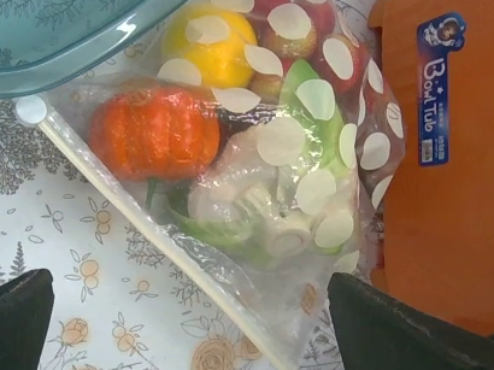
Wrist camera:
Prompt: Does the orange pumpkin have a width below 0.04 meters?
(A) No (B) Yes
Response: A

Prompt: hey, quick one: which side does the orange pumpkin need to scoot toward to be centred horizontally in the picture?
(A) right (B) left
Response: A

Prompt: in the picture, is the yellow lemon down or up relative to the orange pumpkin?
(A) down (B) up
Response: B

